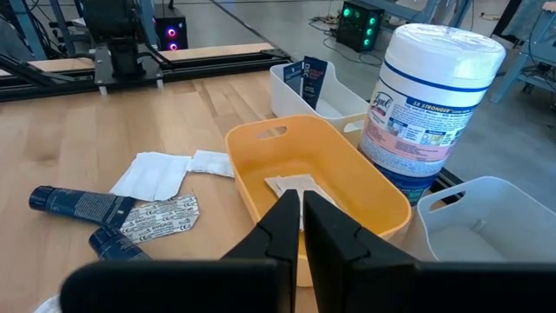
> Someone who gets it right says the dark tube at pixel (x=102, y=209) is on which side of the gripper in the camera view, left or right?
left
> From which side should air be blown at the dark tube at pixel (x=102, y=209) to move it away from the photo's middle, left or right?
right
